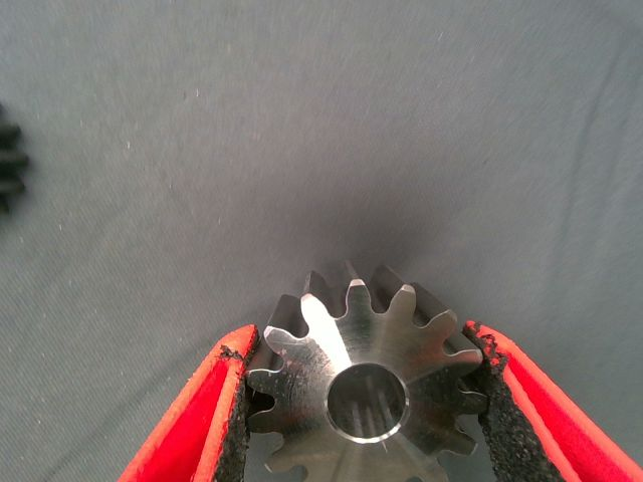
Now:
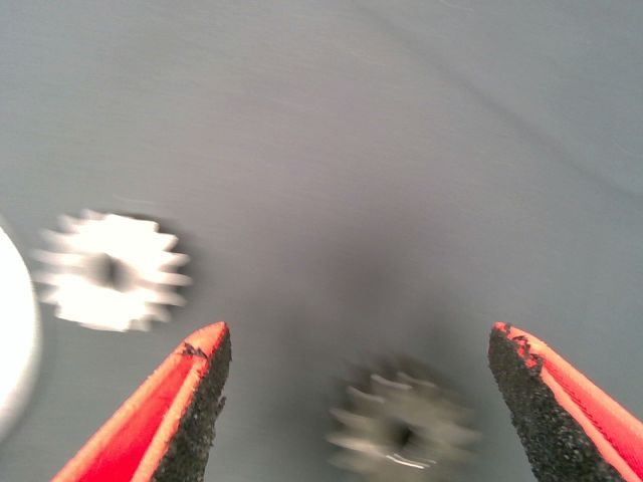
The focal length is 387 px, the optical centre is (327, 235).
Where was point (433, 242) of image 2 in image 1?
[401, 137]
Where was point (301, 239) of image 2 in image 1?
[217, 129]
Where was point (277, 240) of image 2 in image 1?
[182, 130]
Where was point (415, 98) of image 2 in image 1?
out of view
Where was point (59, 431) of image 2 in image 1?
out of view
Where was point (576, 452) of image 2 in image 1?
on the gripper
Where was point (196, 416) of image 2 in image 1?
on the gripper
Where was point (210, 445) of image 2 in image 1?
on the gripper
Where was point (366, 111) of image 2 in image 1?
out of view
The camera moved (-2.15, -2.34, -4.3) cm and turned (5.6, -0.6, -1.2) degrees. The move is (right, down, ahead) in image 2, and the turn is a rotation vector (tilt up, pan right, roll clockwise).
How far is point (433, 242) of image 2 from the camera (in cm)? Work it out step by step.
Match in image 1: (401, 137)
Lens distortion: small
With the camera's turn undone = (401, 137) rotated by (-5.6, 0.6, 1.2) degrees = (405, 178)
Shift in y = 178 − 242 = -64 px
Pixels from centre = 178 − 235 = -57 px
Depth = (focal length × move down − pixels from centre × move ahead) / shift = (387 × (-2.34) − (-57) × (-4.3)) / (-64) = (-905.58 − 245.1) / (-64) = -1150.68 / (-64) = 18.0 cm
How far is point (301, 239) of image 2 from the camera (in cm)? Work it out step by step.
Match in image 1: (217, 129)
Lens distortion: small
With the camera's turn undone = (217, 129) rotated by (-5.6, 0.6, 1.2) degrees = (226, 167)
Shift in x = 226 − 301 = -75 px
Pixels from centre = 226 − 327 = -101 px
Depth = (focal length × move right − pixels from centre × move ahead) / shift = (387 × (-2.15) − (-101) × (-4.3)) / (-75) = (-832.05 − 434.3) / (-75) = -1266.35 / (-75) = 16.9 cm
